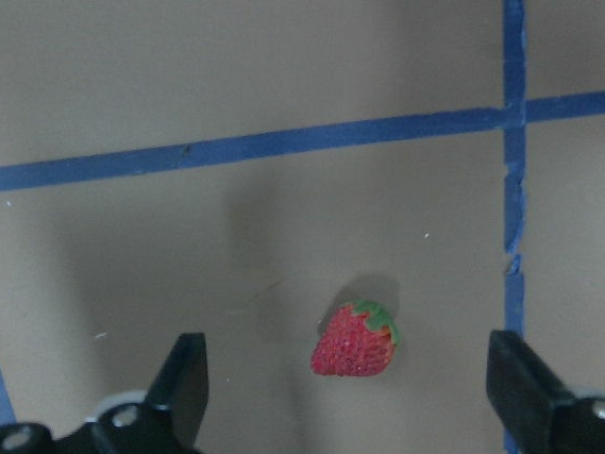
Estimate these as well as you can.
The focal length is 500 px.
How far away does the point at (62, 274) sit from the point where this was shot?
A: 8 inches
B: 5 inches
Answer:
A: 8 inches
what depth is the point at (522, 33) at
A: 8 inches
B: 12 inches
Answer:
A: 8 inches
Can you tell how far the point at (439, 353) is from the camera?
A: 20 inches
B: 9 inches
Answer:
B: 9 inches
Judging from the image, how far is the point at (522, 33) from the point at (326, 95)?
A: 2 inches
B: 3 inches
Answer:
B: 3 inches
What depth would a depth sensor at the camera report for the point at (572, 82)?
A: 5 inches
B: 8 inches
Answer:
B: 8 inches
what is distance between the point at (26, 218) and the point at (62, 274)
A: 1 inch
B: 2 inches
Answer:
A: 1 inch
